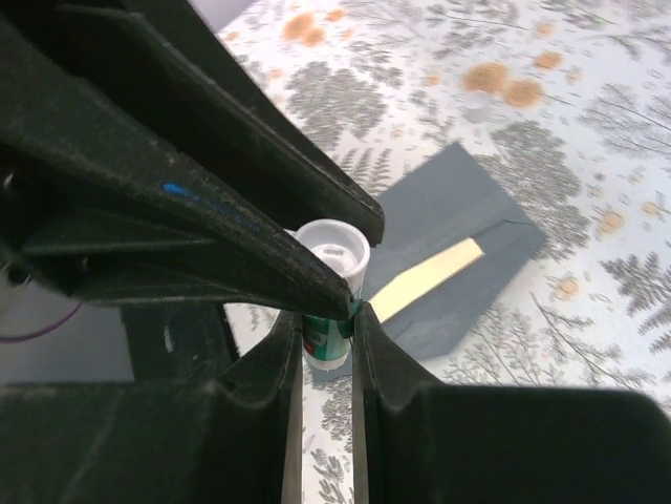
Operator: Does the camera see the spot at pixel (145, 51) at a greater distance than the spot at pixel (535, 121)?
Robot: no
Operator: What's the spatial distance between the spot at pixel (611, 187) and the spot at pixel (598, 301)?
Robot: 9.0 cm
Operator: Need depth of the spot at pixel (611, 187) from the camera.
Robot: 30.7 cm
Operator: How far is the spot at pixel (200, 82) from where the picture was taken?
Robot: 8.9 cm
